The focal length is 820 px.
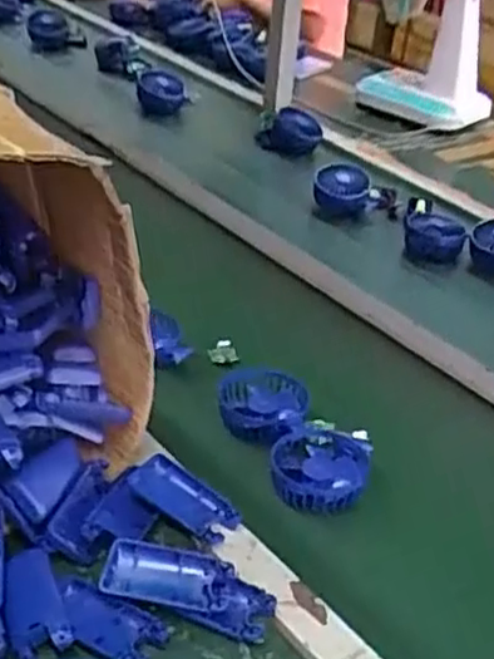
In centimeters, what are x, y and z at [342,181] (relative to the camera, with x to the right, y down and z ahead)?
(14.9, -22.0, 129.5)

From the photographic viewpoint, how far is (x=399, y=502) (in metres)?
0.90

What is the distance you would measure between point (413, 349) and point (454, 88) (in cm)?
91.1

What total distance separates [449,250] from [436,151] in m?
0.48

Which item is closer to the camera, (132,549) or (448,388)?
(132,549)

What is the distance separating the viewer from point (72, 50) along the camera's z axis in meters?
1.96

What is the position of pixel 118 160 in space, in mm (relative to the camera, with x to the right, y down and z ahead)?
(-192, -251, 1336)

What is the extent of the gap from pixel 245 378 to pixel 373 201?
0.54 metres

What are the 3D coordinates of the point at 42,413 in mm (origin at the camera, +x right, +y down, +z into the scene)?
(-160, 68, 658)

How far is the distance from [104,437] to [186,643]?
0.21 m

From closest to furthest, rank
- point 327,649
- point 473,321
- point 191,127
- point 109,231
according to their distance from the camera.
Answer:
1. point 327,649
2. point 109,231
3. point 473,321
4. point 191,127

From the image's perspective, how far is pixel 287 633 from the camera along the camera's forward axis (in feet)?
1.91

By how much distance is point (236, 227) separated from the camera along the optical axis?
1144mm

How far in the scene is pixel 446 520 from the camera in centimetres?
88.0

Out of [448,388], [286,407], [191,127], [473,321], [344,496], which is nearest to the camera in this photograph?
[344,496]

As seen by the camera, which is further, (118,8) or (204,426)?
(118,8)

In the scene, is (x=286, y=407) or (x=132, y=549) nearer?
(x=132, y=549)

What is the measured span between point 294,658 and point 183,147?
1143mm

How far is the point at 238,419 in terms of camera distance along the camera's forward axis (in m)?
0.79

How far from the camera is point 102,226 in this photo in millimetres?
629

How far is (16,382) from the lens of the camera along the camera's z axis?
25.17 inches

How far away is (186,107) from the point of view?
1.59m

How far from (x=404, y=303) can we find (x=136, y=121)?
0.68m
